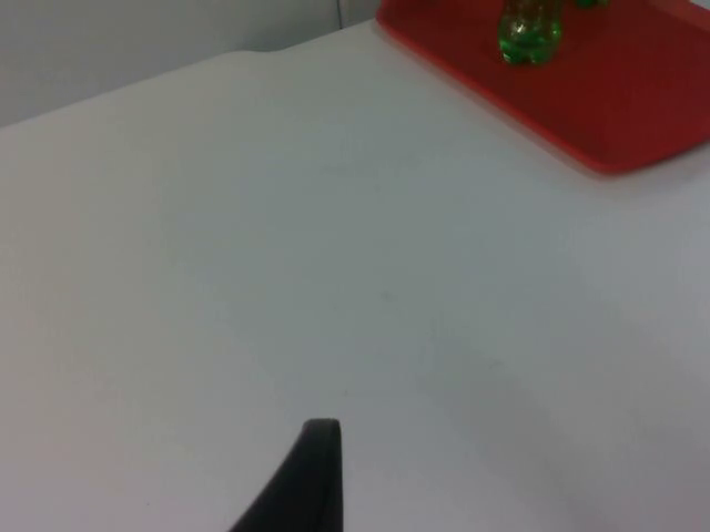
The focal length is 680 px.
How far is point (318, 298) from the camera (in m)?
0.51
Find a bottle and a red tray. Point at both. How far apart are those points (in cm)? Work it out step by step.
Bottle: at (528, 27), depth: about 64.5 cm
Red tray: at (619, 99), depth: about 62.9 cm
Gap across the image: about 10.7 cm
Depth gap = 64.5 - 62.9 = 1.6 cm
Straight-line distance = sqrt(gap across the image^2 + depth gap^2) = sqrt(10.7^2 + 1.6^2) = 10.8 cm
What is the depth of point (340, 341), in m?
0.48
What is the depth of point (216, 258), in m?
0.54
